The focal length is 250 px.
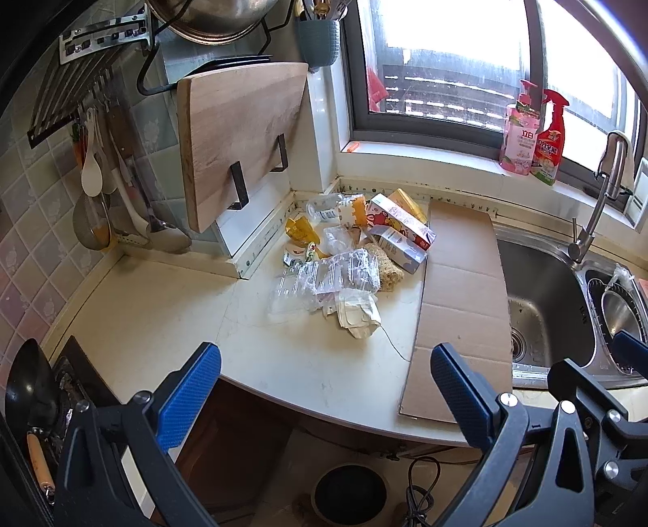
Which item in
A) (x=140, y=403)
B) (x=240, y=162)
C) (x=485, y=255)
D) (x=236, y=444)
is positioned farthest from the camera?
(x=236, y=444)

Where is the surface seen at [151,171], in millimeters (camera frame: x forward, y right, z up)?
(332, -297, 181)

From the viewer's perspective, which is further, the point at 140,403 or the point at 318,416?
the point at 318,416

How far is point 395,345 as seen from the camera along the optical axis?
0.976 feet

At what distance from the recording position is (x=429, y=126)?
0.564 m

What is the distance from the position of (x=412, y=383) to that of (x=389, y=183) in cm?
48.4

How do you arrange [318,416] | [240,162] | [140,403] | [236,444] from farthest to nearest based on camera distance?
[236,444] → [240,162] → [318,416] → [140,403]

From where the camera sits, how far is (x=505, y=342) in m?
0.263

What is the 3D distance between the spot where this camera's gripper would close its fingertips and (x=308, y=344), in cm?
19.0

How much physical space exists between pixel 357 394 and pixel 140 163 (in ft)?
1.628

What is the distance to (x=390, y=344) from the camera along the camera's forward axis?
11.82 inches

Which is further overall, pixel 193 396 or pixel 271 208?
pixel 271 208

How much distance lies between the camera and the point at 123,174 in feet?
1.069

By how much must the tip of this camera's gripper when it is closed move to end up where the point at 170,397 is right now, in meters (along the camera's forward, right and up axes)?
(-0.065, -0.051, -0.006)

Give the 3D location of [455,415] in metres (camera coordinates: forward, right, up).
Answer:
(0.075, 0.051, -0.054)

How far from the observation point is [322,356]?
0.978ft

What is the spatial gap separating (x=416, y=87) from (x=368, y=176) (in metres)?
0.323

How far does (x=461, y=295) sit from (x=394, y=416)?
20.6 cm

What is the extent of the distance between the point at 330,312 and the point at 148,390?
0.295m

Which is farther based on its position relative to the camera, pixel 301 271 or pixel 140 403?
pixel 301 271

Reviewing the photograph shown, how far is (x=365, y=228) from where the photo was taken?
1.353ft

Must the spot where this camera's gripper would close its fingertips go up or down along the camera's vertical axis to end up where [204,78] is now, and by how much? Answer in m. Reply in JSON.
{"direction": "up", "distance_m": 0.229}

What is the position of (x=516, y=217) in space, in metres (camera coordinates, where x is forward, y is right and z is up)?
(0.479, 0.492, 0.146)

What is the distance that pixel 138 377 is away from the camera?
27.9 cm

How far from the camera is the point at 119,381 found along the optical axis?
0.270 m

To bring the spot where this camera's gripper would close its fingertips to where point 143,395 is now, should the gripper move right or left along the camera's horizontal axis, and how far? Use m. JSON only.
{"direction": "left", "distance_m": 0.061}

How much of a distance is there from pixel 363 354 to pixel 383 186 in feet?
1.468
